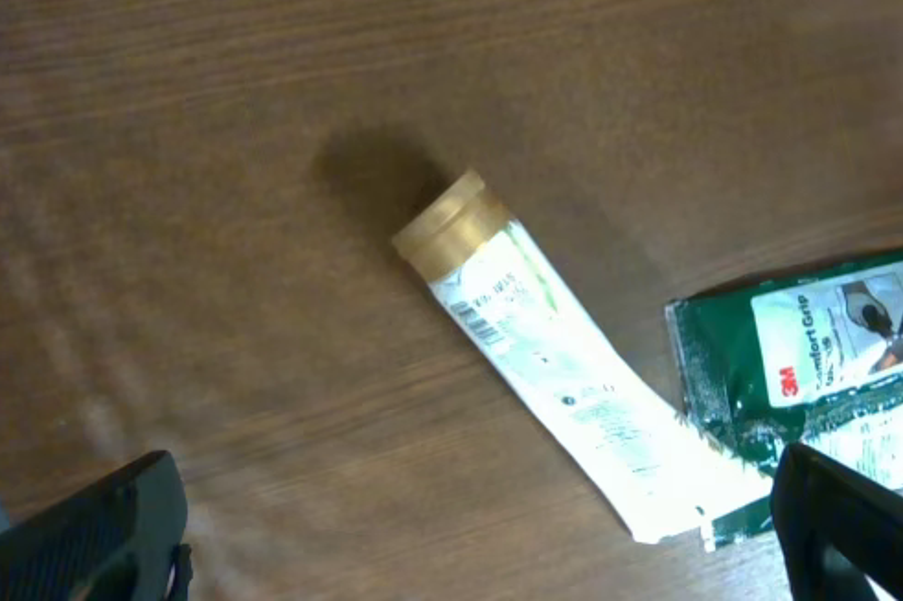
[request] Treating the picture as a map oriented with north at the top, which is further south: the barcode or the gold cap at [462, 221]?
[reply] the barcode
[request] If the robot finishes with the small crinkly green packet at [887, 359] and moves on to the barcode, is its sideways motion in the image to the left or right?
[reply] left
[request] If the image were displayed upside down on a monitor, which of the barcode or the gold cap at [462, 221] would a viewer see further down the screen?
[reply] the gold cap
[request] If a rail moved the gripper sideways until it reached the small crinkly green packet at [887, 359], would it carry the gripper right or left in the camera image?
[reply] right
